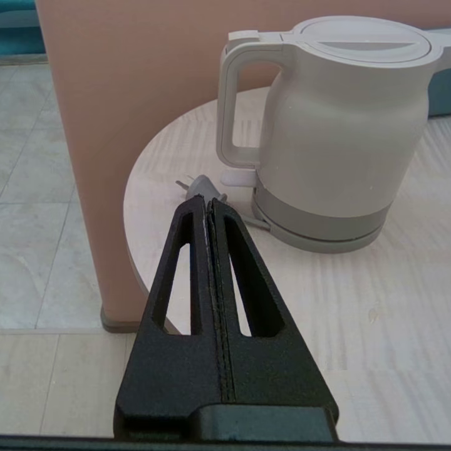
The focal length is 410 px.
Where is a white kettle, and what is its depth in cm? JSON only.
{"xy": [346, 110], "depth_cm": 32.3}
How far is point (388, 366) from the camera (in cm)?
32.0
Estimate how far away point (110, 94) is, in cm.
73.0
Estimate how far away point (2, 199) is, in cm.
167.3
